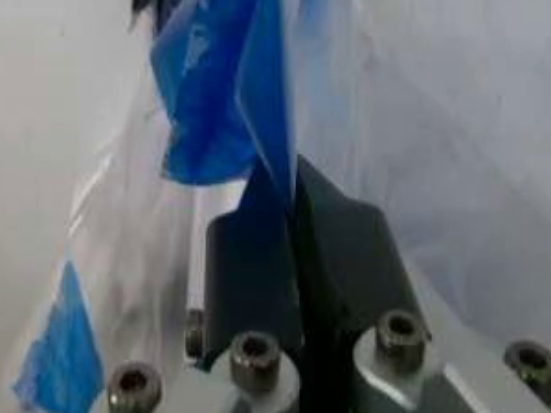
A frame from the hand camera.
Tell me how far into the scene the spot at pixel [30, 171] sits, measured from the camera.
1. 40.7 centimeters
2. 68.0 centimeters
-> 1
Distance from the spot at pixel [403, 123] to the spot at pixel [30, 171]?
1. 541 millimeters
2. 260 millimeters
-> 2
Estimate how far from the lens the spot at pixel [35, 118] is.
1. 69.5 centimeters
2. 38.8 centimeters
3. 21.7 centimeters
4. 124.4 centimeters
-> 2
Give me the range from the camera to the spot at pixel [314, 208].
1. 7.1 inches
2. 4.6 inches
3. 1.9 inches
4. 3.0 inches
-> 2
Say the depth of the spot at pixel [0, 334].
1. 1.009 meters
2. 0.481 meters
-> 2
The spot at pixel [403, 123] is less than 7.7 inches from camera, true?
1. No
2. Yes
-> 1
